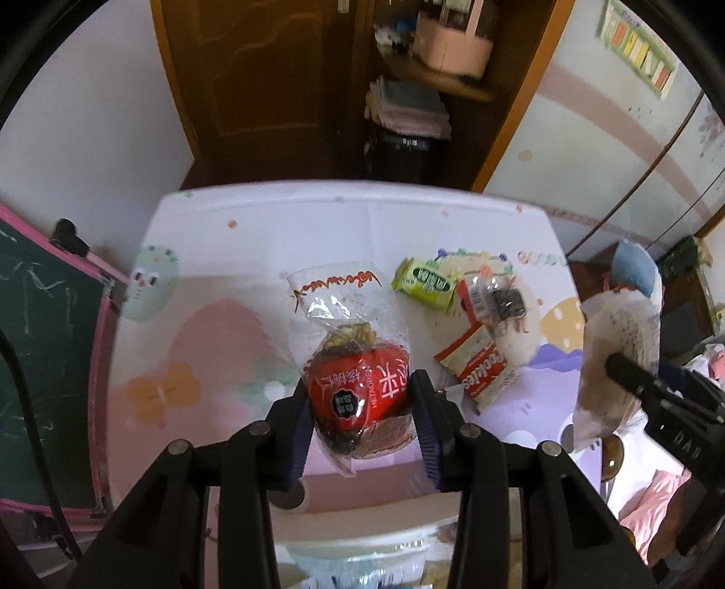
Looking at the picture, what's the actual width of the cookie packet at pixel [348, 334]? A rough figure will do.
It's about 4 cm across.

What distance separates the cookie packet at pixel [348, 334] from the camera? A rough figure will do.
10 cm.

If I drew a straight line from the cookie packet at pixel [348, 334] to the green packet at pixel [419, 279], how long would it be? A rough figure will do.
About 22 cm.

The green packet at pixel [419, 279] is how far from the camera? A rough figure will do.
30 cm or so.

